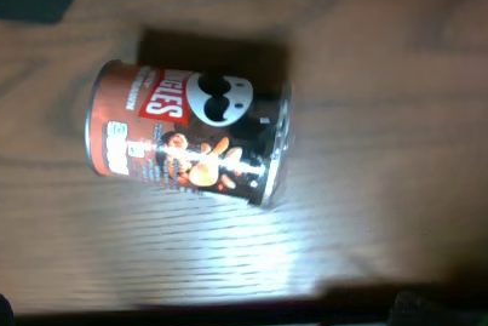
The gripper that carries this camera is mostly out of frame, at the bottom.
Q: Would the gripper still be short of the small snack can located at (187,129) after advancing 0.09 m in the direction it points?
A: yes
